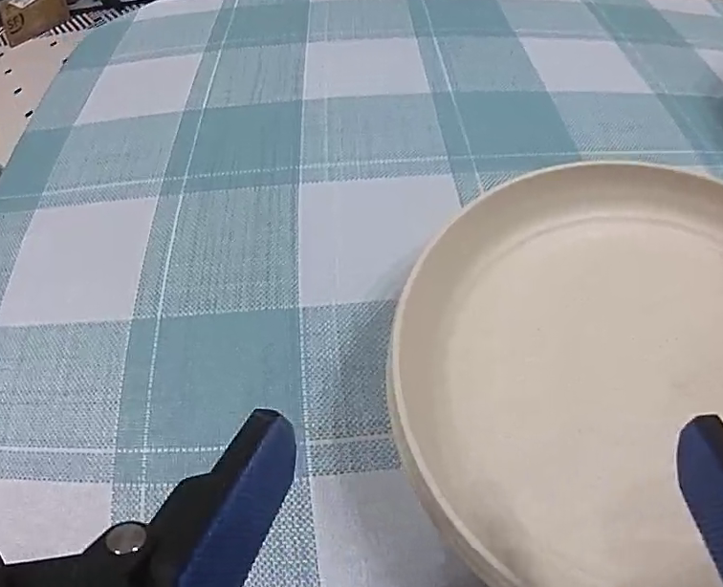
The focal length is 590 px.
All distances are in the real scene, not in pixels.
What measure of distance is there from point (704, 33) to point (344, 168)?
16.96 inches

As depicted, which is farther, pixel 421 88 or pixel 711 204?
pixel 421 88

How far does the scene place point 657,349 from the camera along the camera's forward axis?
0.240 m

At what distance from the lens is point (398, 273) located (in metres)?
0.296

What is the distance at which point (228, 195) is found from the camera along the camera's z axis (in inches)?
13.30

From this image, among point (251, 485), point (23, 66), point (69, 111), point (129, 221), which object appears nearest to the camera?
point (251, 485)

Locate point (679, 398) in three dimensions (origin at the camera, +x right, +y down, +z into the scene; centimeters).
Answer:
(13.5, 4.8, 22.4)

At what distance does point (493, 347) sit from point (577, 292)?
2.07 inches

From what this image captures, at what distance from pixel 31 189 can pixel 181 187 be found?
0.120 metres

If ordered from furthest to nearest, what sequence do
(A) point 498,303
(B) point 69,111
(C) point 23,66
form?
1. (C) point 23,66
2. (B) point 69,111
3. (A) point 498,303

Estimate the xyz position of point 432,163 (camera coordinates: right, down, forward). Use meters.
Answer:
(0.043, -0.080, 0.351)

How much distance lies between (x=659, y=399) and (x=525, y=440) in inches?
2.53

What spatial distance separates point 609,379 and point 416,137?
20.5 cm

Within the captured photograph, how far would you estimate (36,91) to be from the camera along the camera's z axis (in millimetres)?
1543

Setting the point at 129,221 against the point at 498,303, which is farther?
the point at 129,221

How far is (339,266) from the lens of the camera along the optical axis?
300 millimetres

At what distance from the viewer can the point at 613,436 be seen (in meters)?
0.217

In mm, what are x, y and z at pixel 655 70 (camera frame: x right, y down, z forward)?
(249, -195, 433)

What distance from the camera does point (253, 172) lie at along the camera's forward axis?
0.351m

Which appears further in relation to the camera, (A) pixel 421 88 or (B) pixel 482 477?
(A) pixel 421 88

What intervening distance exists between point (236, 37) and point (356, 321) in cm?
32.3

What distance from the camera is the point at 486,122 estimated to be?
377 mm

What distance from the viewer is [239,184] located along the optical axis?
0.343m
